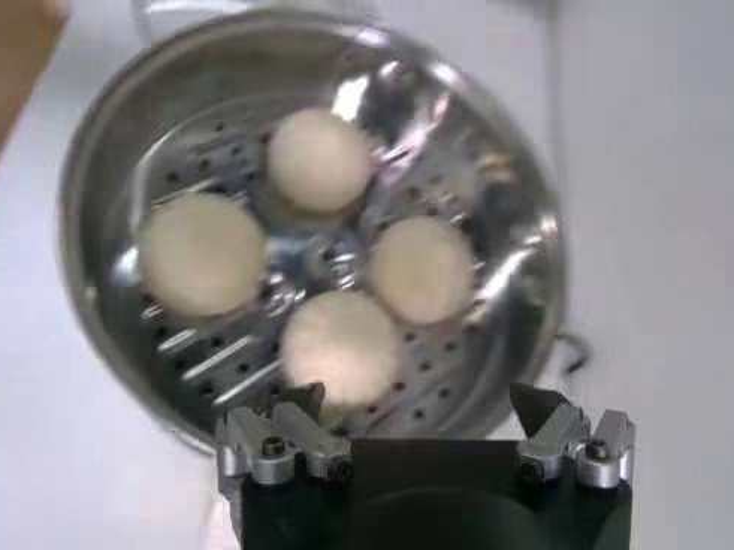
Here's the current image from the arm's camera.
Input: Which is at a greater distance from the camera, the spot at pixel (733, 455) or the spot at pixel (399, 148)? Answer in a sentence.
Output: Measured from the camera, the farther of the spot at pixel (733, 455) and the spot at pixel (399, 148) is the spot at pixel (733, 455).
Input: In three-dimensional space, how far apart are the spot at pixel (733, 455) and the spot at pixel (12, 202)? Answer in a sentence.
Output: The spot at pixel (733, 455) and the spot at pixel (12, 202) are 80.0 cm apart.
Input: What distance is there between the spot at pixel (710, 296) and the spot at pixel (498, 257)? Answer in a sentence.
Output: The actual distance between the spot at pixel (710, 296) and the spot at pixel (498, 257) is close to 45.1 cm.
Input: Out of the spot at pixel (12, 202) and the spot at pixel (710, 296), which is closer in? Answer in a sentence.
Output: Comparing the spot at pixel (12, 202) and the spot at pixel (710, 296), the smaller distance from the camera belongs to the spot at pixel (12, 202).
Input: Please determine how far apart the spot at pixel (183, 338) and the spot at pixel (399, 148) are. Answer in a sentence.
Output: The real-world distance between the spot at pixel (183, 338) and the spot at pixel (399, 148) is approximately 21.8 cm.
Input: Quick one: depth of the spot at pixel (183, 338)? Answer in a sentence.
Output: Along the camera's viewing axis, the spot at pixel (183, 338) is 30.9 cm out.
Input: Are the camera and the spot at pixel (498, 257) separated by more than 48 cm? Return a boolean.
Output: false
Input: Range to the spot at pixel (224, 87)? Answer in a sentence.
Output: Measured from the camera, the spot at pixel (224, 87) is 36.1 cm away.
